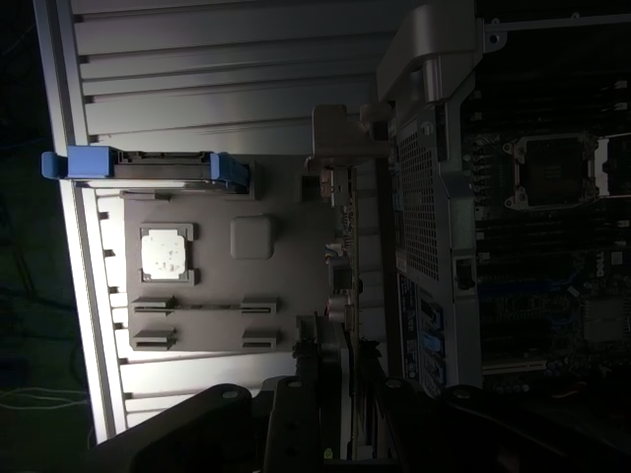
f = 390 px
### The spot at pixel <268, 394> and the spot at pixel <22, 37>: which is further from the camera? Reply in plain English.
Measured from the camera, the farther of the spot at pixel <268, 394> and the spot at pixel <22, 37> is the spot at pixel <22, 37>.

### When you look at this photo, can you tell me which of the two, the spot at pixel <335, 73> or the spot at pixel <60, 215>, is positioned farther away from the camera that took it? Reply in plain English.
Between the spot at pixel <60, 215> and the spot at pixel <335, 73>, the one that lies farther from the camera is the spot at pixel <60, 215>.

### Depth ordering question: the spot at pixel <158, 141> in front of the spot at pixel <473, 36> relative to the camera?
No.

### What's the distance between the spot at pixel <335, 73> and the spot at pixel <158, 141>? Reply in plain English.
In the real scene, the spot at pixel <335, 73> and the spot at pixel <158, 141> are separated by 196 mm, point to point.

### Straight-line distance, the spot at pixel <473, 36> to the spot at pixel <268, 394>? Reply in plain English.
Straight-line distance, the spot at pixel <473, 36> to the spot at pixel <268, 394>: 235 mm.

